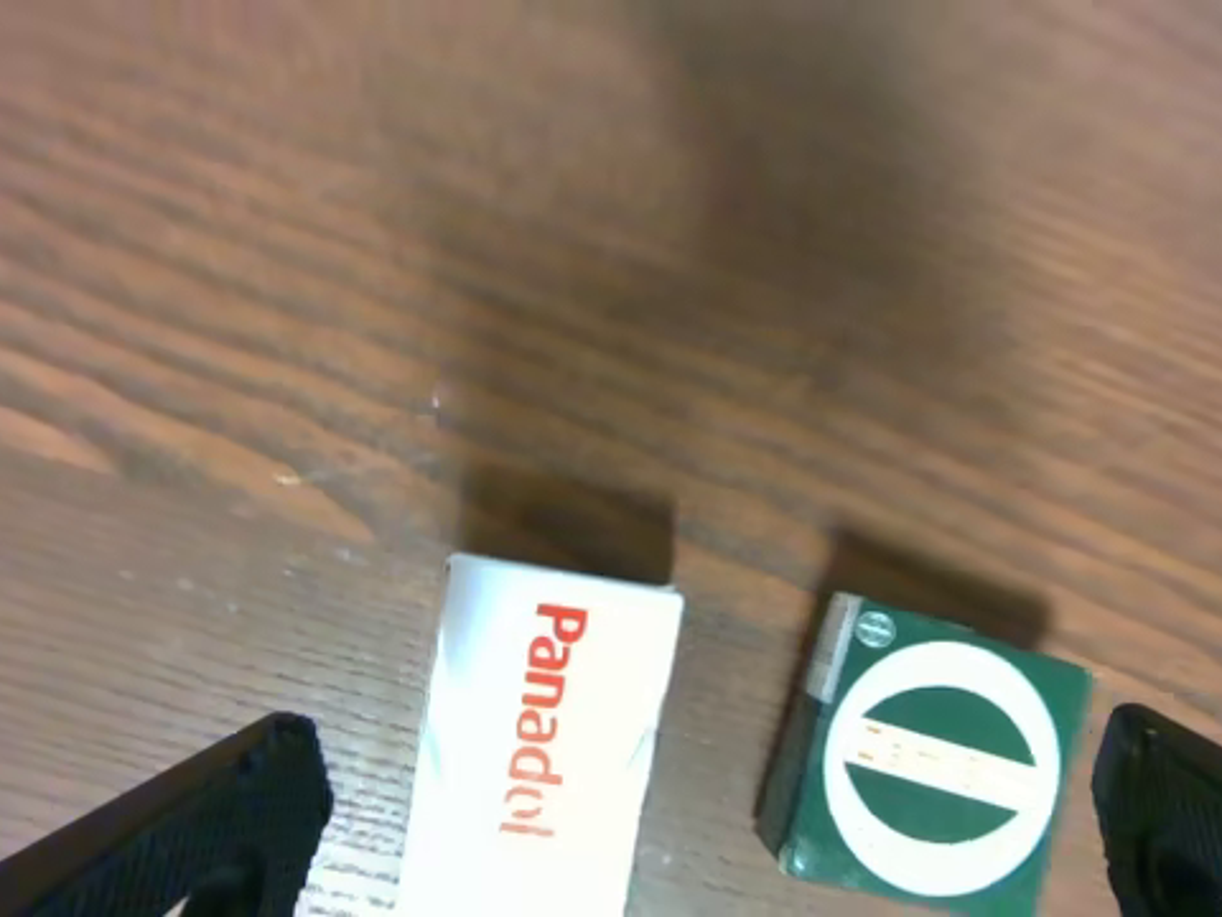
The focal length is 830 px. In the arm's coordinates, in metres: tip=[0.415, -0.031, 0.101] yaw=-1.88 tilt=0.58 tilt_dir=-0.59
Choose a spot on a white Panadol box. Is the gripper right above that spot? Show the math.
White Panadol box: at (558, 638)
Going straight down, the gripper lands at: (617, 655)
Error right in the picture ~ -0.012 m
Error up in the picture ~ 0.004 m
Picture right, in the arm's axes = (cos(yaw), sin(yaw)) = (cos(-1.88), sin(-1.88)) = (-0.304, -0.953)
Picture up, in the arm's axes = (-sin(yaw), cos(yaw)) = (0.953, -0.304)
Move = error right * picture right + error up * picture up = -0.012 * (-0.304, -0.953) + 0.004 * (0.953, -0.304) = (0.007, 0.010) m
Goal = tip + move = (0.415, -0.031) + (0.007, 0.010) = (0.422, -0.021) m
Distance to move = sqrt(0.007**2 + 0.010**2) = 0.012 m
Lined up (within 0.02 m)? 0.012 < 0.02, so yes
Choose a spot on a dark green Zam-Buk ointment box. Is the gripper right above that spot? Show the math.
Dark green Zam-Buk ointment box: at (925, 752)
Going straight down, the gripper lands at: (617, 655)
Error right in the picture ~ 0.070 m
Error up in the picture ~ -0.023 m
Picture right, in the arm's axes = (cos(yaw), sin(yaw)) = (cos(-1.88), sin(-1.88)) = (-0.304, -0.953)
Picture up, in the arm's axes = (-sin(yaw), cos(yaw)) = (0.953, -0.304)
Move = error right * picture right + error up * picture up = 0.070 * (-0.304, -0.953) + (-0.023) * (0.953, -0.304) = (-0.043, -0.060) m
Goal = tip + move = (0.415, -0.031) + (-0.043, -0.060) = (0.372, -0.091) m
Distance to move = sqrt((-0.043)**2 + (-0.060)**2) = 0.074 m
Lined up (within 0.02 m)? 0.074 >= 0.02, so no
